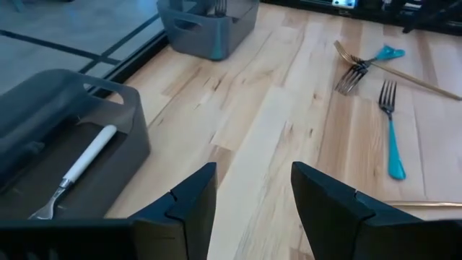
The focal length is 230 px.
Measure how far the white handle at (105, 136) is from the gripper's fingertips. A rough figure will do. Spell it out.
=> Twenty-five centimetres
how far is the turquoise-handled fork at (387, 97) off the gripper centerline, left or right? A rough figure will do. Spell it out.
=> Twenty-three centimetres right
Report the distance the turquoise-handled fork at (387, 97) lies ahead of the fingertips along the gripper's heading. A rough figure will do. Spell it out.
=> Twenty-seven centimetres
